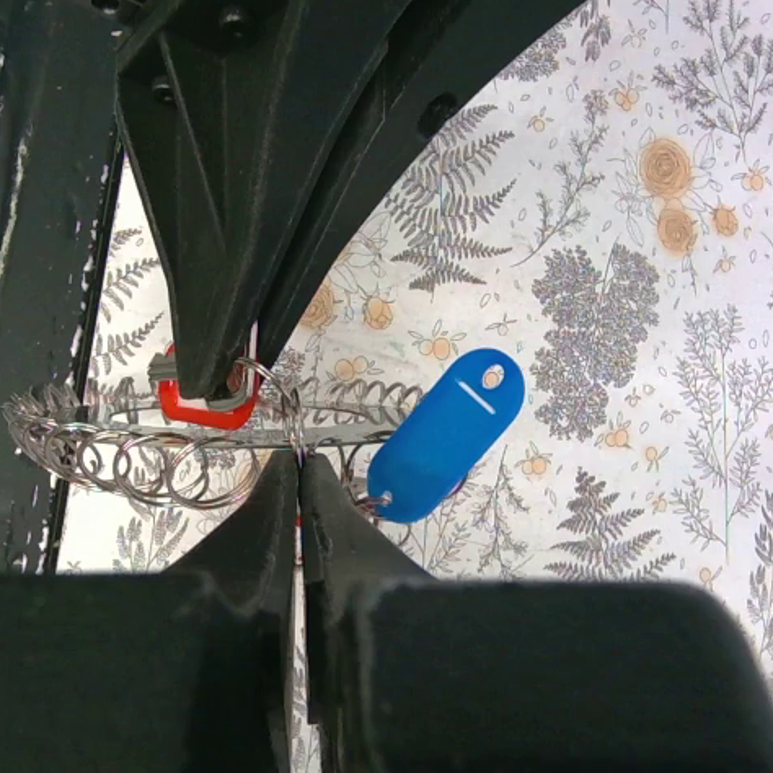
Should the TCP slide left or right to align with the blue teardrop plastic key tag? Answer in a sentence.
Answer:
I'd say right.
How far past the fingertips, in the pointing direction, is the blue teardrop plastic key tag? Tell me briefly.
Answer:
Something like 1.0 cm.
